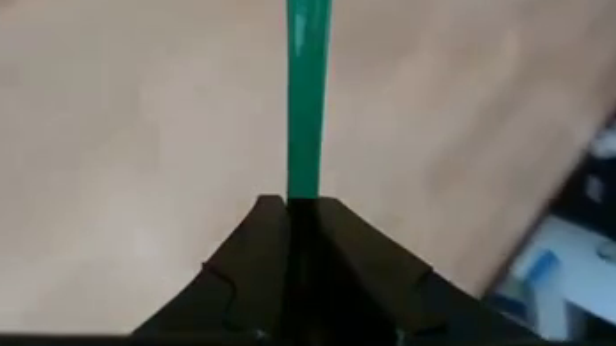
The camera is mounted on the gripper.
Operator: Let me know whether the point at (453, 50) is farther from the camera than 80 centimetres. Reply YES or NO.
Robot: NO
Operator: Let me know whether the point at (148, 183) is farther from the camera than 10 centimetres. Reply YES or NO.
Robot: YES
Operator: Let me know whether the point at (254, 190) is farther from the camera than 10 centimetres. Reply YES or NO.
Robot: YES
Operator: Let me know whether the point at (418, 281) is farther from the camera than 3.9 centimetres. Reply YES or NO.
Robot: YES
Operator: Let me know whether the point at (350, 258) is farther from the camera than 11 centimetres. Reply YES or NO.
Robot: NO
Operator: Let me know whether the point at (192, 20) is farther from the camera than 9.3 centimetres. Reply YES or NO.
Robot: YES
